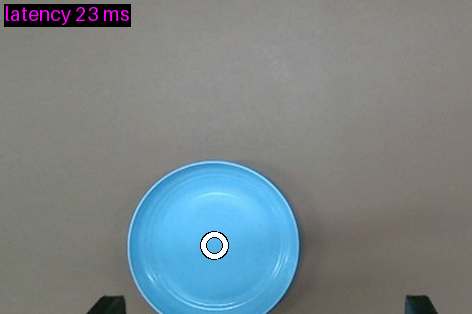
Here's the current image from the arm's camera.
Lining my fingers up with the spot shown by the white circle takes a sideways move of 89 millimeters left.
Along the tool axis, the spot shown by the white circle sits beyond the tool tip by 390 millimeters.
